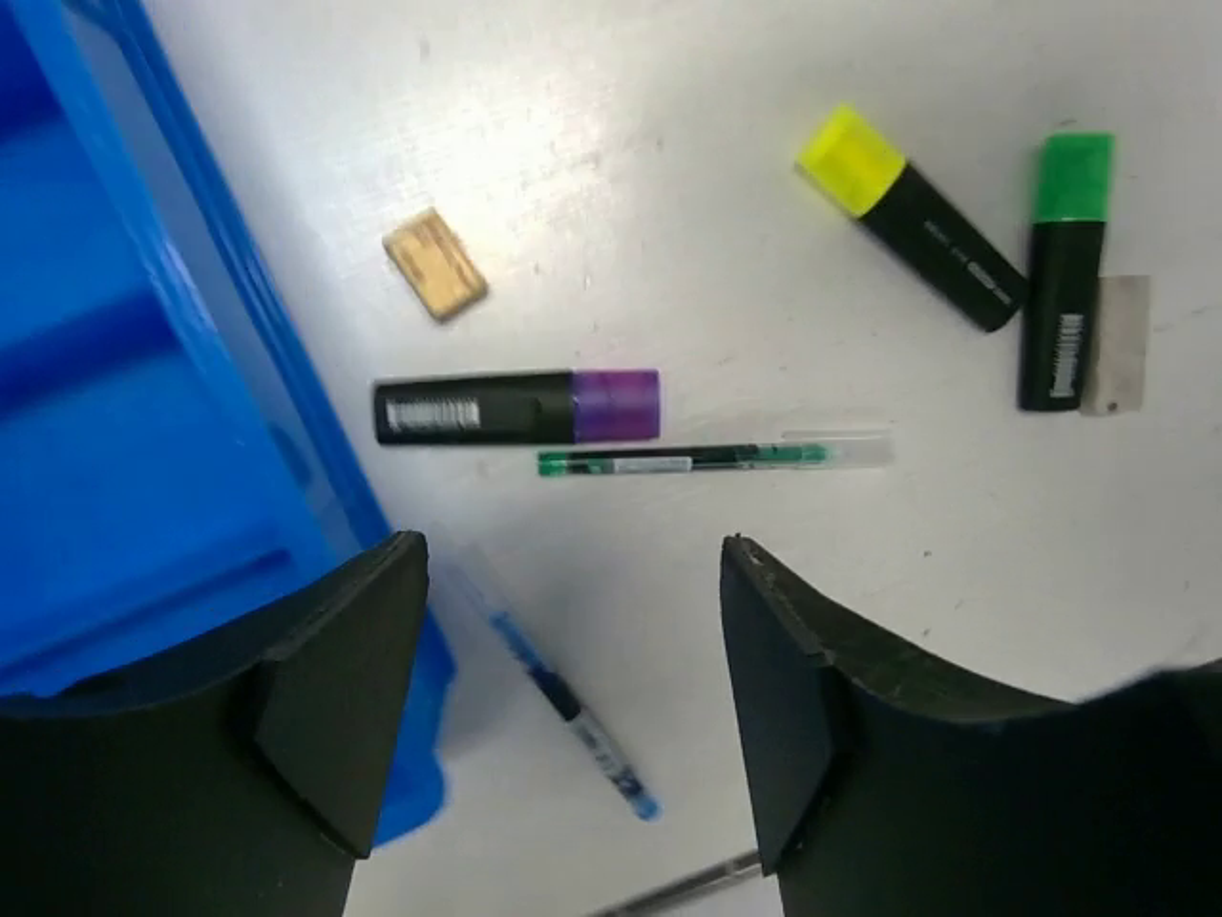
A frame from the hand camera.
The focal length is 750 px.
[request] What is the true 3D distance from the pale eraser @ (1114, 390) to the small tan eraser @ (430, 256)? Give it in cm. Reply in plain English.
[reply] The distance from the pale eraser @ (1114, 390) to the small tan eraser @ (430, 256) is 27.2cm.
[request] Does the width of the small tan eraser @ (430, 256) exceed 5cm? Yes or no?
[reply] no
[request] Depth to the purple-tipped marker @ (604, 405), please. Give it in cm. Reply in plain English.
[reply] From the lens, the purple-tipped marker @ (604, 405) is about 27.5cm away.
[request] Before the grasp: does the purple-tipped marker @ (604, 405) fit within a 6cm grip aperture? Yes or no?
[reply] yes
